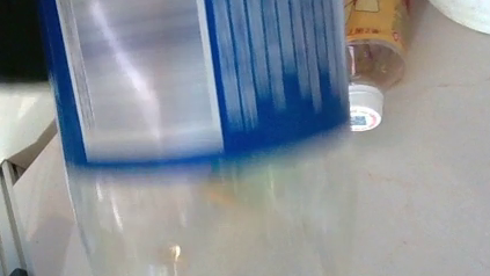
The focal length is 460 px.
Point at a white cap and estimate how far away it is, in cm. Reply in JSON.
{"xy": [366, 99], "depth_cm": 27.9}
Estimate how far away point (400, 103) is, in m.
0.31
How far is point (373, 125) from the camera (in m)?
0.29
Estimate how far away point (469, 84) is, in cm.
28.2
